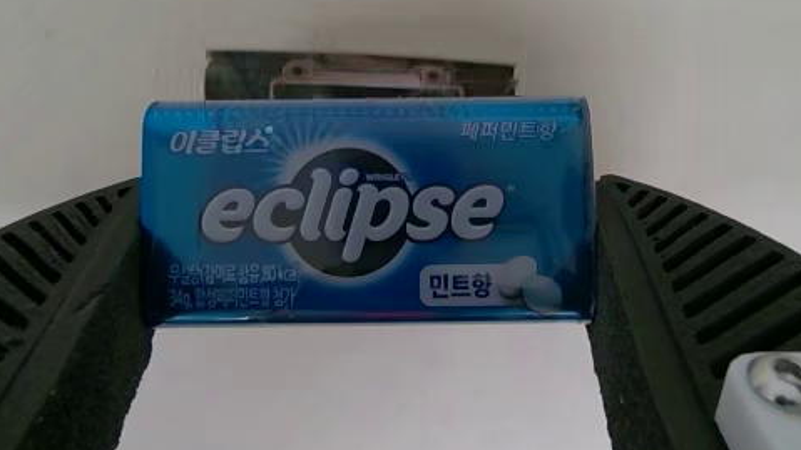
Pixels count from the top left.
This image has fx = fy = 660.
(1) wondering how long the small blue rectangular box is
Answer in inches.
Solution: 2.9
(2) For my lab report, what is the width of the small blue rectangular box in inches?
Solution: 1.4
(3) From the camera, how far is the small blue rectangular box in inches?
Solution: 4.1
